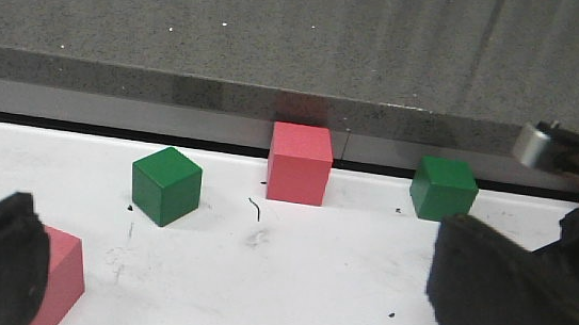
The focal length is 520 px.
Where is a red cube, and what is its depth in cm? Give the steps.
Pixel: (301, 156)
Edges: (294, 201), (305, 126)
Apparent span = sqrt((305 - 294)^2 + (201 - 126)^2) = 76 px
True span: about 7.9 cm
Depth = focal length * true span / apparent span = 520 * 7.9 / 76 = 54.1 cm
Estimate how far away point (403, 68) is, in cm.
63.4
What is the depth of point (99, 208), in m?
0.499
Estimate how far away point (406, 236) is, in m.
0.524
